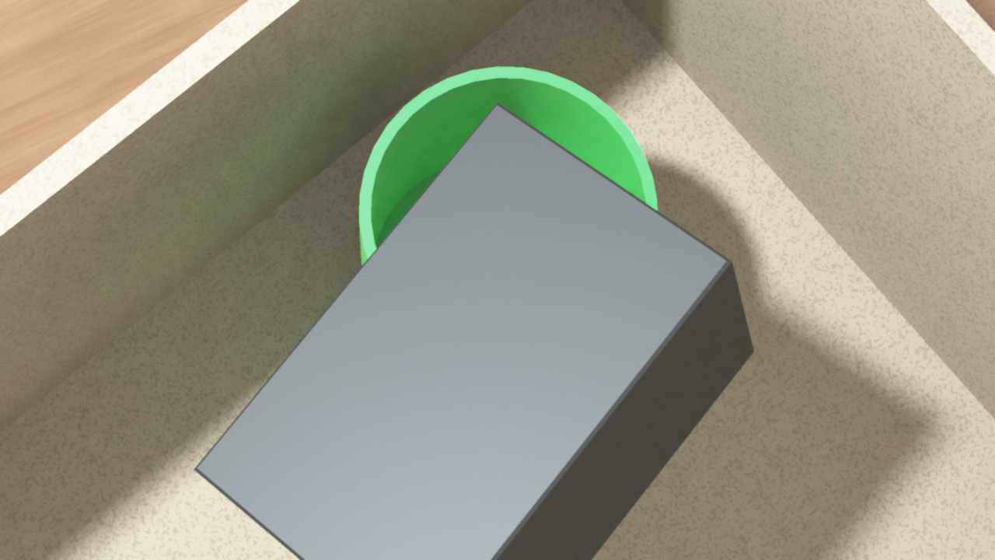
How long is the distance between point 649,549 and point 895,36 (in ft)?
0.63

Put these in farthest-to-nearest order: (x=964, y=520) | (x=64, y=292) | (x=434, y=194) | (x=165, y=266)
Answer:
1. (x=964, y=520)
2. (x=165, y=266)
3. (x=64, y=292)
4. (x=434, y=194)

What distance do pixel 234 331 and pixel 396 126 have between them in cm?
11.7

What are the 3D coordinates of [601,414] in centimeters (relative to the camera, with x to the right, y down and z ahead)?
(2.2, 2.9, 37.6)

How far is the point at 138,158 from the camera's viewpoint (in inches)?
16.36

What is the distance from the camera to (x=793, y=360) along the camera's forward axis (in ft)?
1.86

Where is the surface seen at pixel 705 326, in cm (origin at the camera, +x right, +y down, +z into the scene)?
(4.7, 1.0, 39.5)

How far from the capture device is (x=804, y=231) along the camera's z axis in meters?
0.57

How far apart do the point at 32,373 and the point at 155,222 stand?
7.3 cm

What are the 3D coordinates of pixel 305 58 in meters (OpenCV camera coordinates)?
(-0.049, -0.056, 0.447)

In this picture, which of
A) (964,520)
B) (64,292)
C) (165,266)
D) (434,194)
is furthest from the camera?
(964,520)

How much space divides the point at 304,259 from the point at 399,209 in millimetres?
34

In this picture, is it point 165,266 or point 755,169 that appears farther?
point 755,169

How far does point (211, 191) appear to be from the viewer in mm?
489

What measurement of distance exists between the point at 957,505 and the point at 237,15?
29.3cm

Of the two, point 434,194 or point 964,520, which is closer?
point 434,194

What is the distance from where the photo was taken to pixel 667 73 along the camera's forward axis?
22.89 inches

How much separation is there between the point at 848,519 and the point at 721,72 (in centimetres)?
14.7

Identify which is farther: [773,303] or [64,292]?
[773,303]

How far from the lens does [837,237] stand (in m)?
0.57

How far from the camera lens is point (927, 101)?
0.45m

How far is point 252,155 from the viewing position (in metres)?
0.49

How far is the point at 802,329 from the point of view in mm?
569
